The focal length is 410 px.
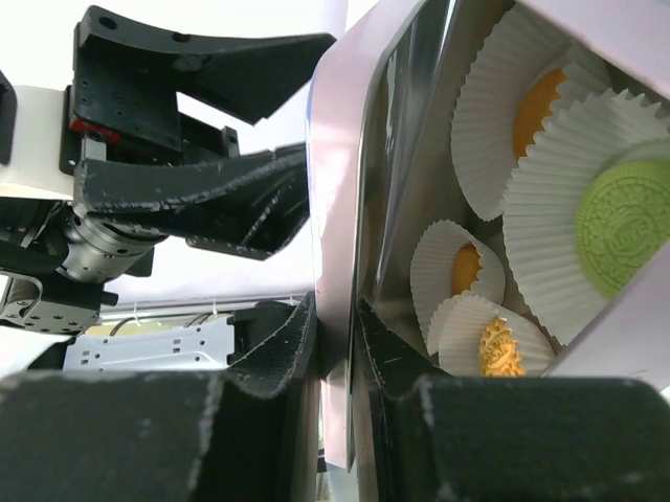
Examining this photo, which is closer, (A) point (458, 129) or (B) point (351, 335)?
(B) point (351, 335)

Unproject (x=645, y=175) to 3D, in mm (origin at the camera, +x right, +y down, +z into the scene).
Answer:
(92, -24, 122)

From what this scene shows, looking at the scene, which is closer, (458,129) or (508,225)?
(508,225)

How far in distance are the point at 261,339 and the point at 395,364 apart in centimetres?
40.9

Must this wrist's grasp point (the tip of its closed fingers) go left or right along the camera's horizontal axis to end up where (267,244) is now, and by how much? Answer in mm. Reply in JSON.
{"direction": "left", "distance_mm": 36}

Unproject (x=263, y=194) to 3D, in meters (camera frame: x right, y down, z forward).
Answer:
(-0.035, -0.027, 0.188)

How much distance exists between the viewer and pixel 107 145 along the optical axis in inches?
7.24

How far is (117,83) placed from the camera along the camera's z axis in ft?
0.64

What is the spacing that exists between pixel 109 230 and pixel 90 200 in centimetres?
7.3

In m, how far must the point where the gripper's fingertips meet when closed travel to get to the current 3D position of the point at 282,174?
0.07

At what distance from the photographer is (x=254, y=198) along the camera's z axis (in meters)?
0.19

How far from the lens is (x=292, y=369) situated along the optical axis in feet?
0.26

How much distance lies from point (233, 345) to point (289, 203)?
309 millimetres

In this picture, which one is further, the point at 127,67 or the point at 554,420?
the point at 127,67

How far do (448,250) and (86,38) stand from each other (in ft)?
0.70

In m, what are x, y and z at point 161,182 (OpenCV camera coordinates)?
(-0.072, -0.029, 0.164)

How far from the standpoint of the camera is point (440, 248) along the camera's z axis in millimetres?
243

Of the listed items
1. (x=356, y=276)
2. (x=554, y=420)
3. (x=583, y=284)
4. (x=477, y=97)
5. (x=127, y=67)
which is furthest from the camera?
(x=127, y=67)

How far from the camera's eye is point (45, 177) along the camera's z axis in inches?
6.59

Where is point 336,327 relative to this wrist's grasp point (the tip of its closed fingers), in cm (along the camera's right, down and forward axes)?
(0.0, 0.4, -3.2)

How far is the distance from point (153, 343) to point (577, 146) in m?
0.46

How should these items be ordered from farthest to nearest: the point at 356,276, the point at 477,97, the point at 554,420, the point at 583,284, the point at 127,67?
the point at 127,67, the point at 477,97, the point at 583,284, the point at 356,276, the point at 554,420

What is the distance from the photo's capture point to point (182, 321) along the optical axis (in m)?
0.84

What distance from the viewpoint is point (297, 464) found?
0.07 m

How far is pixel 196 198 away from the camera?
0.547ft

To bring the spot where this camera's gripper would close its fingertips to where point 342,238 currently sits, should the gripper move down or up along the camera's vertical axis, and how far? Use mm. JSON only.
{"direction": "up", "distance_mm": 21}

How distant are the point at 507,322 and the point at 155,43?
216mm
